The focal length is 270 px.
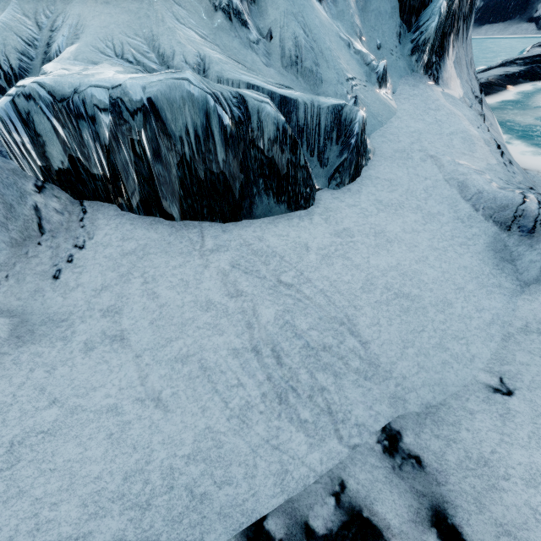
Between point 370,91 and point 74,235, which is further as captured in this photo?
point 370,91

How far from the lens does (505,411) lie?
2605mm

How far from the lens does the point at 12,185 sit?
8.98ft

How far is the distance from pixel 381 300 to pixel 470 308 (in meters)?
1.13

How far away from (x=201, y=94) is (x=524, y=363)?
429 cm

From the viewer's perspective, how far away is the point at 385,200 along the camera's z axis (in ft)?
14.0

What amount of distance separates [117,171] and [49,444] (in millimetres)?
2494

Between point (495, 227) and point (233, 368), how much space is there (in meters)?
4.36

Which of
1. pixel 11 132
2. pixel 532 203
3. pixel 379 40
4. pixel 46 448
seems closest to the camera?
pixel 46 448

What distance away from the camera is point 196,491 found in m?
2.03

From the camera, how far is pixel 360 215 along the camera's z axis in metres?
3.95

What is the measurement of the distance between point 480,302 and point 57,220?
5.07 meters

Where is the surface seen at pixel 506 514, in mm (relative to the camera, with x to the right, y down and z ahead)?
(1815, 1874, 2078)

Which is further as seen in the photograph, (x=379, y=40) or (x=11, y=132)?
(x=379, y=40)

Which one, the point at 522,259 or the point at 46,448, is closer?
the point at 46,448

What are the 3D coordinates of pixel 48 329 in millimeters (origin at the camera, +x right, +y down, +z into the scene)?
(-2076, 550, 2531)

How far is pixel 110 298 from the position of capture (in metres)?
2.74

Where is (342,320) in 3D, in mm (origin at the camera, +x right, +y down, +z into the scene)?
(811, 565, 3037)

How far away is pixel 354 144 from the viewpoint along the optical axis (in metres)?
3.88

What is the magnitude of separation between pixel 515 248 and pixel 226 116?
14.2ft

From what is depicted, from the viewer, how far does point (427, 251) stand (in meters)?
3.76

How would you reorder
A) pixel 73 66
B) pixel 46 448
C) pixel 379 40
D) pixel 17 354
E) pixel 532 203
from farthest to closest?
pixel 379 40, pixel 532 203, pixel 73 66, pixel 17 354, pixel 46 448

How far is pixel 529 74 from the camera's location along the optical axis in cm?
1250
